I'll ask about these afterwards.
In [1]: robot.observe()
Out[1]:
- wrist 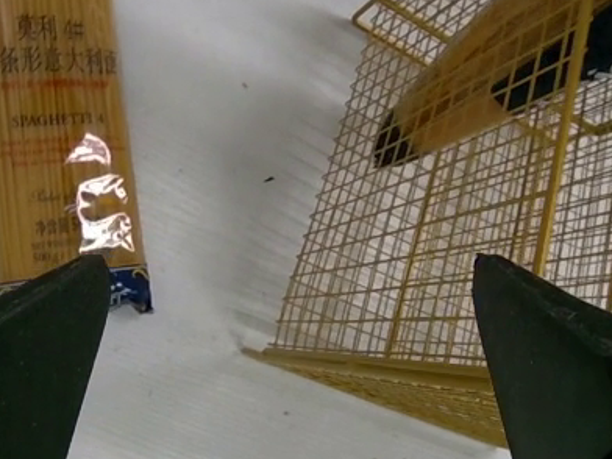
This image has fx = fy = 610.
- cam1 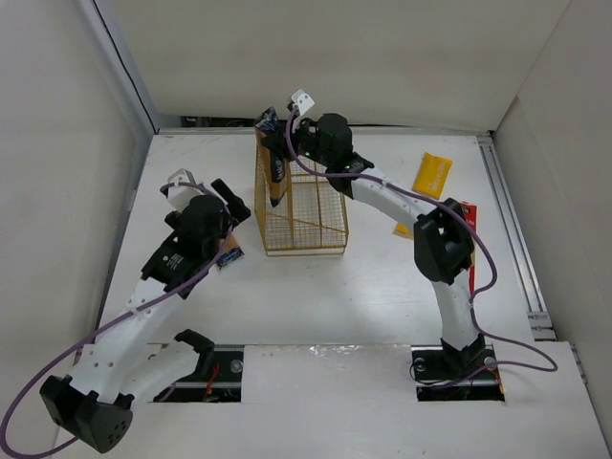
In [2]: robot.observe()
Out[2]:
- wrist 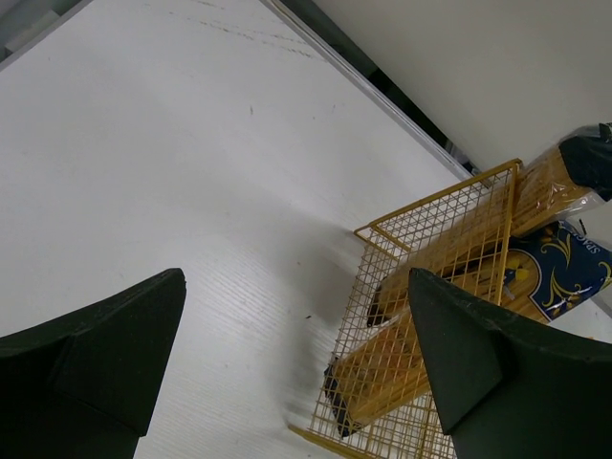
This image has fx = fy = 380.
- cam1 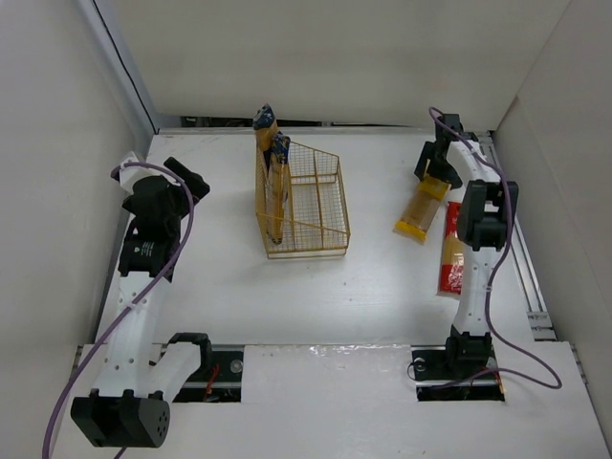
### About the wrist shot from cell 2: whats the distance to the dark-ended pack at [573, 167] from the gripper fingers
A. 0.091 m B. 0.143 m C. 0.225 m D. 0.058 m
C

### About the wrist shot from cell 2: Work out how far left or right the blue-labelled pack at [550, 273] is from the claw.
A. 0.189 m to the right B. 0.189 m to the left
A

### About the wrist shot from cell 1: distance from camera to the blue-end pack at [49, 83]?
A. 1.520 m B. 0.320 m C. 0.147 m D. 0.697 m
B

